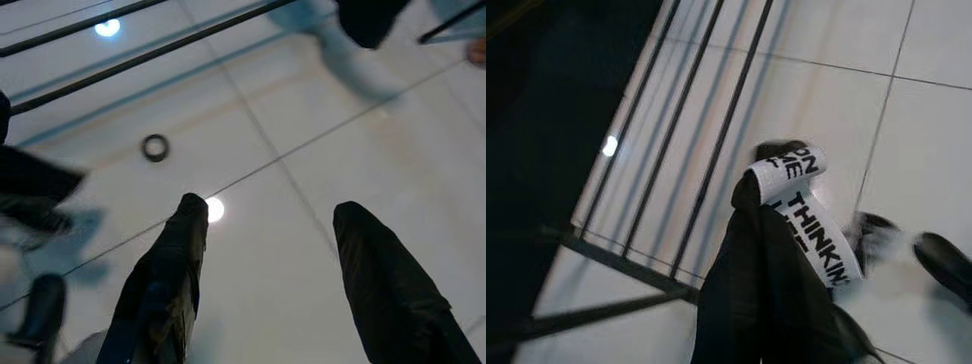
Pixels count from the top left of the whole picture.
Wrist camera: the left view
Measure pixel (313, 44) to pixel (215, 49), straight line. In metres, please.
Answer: 0.271m
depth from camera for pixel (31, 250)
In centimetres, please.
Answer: Approximately 58.6cm.
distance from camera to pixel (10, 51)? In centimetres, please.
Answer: It's about 65.8cm away.
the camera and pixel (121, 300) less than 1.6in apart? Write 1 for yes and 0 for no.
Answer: 0
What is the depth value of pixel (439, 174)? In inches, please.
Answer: It's 31.3in away.
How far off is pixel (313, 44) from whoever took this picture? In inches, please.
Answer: Estimated at 33.1in.
